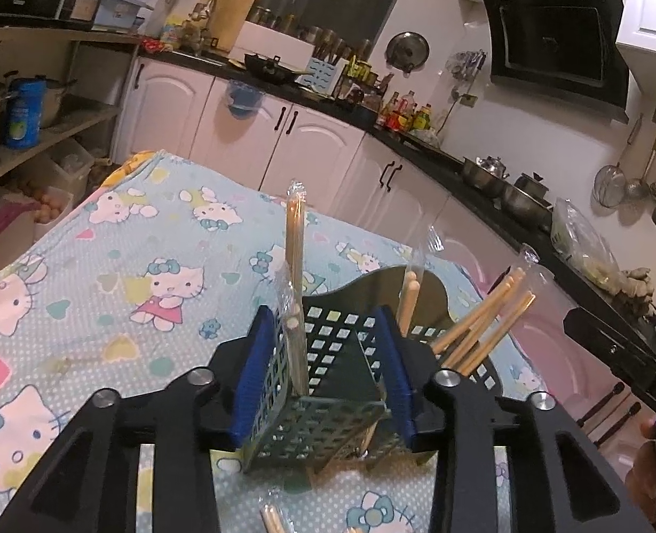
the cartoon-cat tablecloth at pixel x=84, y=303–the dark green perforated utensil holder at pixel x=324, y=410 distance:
240 mm
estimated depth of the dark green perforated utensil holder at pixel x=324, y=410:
172 mm
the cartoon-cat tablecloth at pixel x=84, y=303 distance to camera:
245 mm
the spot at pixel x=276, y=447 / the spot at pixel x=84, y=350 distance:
173 mm
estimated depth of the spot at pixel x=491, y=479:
47 mm
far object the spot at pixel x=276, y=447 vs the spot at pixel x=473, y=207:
the spot at pixel x=473, y=207
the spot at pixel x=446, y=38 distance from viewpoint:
1787 mm
